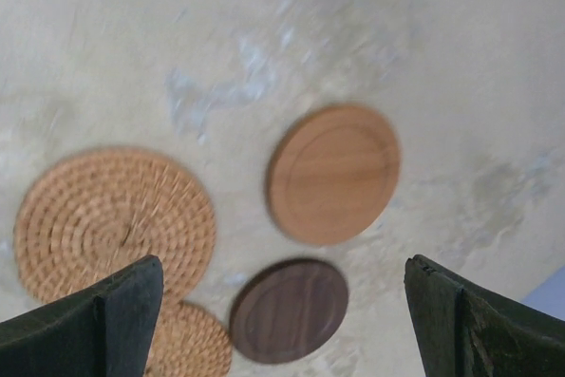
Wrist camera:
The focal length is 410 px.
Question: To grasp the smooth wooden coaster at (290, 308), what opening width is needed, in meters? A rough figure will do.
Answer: It measures about 0.09 m.

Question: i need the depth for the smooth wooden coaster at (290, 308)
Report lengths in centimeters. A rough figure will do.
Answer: Approximately 28 cm.

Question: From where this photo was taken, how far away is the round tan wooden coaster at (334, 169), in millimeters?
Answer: About 247 mm.

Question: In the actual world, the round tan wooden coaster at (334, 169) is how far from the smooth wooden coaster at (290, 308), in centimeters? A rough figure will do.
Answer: I'd say 10 cm.

